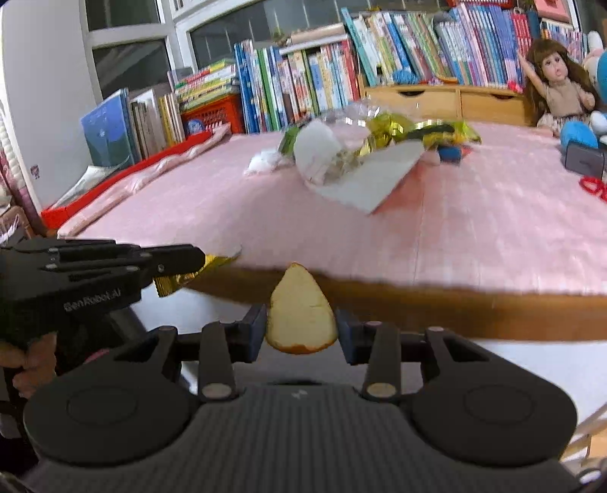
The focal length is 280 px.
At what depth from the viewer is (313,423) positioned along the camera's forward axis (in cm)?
4.6

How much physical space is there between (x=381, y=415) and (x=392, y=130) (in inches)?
12.60

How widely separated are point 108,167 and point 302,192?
632 mm

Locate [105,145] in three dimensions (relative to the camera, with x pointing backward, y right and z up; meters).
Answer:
(-0.624, -0.549, 0.272)

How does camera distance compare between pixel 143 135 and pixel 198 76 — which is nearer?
pixel 143 135

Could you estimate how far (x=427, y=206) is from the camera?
0.234 m

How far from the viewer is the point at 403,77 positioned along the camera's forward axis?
0.585 m

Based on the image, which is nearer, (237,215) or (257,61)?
(237,215)

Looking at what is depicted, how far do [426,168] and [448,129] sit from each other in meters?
0.058

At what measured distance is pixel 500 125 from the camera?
0.474m

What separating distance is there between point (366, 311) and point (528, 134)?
1.764ft

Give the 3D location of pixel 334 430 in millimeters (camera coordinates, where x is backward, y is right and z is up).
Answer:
(-44, 6, -35)

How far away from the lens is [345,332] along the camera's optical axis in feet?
0.334

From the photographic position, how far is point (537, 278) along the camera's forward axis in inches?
5.25

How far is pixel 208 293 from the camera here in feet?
0.805

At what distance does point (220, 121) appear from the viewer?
79.9 centimetres

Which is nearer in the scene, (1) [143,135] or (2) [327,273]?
(2) [327,273]
